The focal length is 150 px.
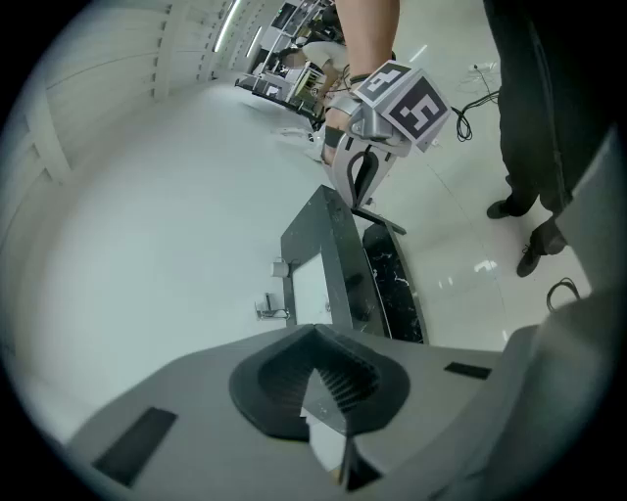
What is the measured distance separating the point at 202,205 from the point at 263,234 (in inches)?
21.43

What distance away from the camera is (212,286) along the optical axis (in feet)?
2.651

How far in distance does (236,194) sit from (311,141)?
1.622 meters

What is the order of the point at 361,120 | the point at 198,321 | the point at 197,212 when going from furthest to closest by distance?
the point at 197,212 → the point at 198,321 → the point at 361,120

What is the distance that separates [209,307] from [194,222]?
0.618 metres

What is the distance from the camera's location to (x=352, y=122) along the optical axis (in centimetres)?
13.6

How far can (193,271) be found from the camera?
77.9 cm

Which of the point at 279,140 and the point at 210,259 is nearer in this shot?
the point at 210,259

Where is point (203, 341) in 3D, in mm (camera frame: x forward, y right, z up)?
(647, -639, -529)

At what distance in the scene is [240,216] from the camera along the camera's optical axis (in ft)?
3.632

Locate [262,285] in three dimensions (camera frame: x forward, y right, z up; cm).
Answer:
(97.9, -36.6, -25.2)

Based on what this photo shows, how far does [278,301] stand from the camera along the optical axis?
98.6 cm

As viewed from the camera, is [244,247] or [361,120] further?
[244,247]

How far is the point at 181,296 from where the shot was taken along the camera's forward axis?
2.241 ft

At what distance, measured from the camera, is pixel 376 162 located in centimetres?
18.1

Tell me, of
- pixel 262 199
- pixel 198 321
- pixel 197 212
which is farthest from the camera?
pixel 262 199

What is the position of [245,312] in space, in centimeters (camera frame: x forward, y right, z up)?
(84.7, -44.0, -40.5)

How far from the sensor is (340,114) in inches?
5.60

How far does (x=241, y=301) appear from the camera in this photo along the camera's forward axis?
0.863 meters

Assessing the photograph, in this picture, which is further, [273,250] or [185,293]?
[273,250]

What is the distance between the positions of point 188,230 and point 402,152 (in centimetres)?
122.3

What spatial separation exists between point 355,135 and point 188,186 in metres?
1.431

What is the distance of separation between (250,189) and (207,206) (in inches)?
17.03
